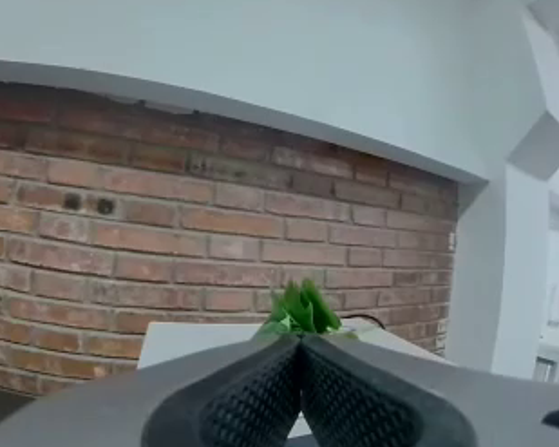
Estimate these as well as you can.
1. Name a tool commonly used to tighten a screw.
A screwdriver
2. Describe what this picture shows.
Dark textured gripper fingers point towards a green leafy item near a white surface, with a brick wall set within white painted walls behind.
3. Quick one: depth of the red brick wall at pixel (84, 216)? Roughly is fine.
20in
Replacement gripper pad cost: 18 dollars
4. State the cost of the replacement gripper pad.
18 dollars
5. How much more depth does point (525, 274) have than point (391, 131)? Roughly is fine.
6in
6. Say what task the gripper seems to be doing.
Handling a green leafy item
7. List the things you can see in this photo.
A brick wall, white painted walls, a white surface, a green leafy item, a dark cord and dark gripper fingers are in view.
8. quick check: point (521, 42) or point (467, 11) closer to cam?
Point (521, 42)
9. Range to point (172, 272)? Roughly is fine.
22in
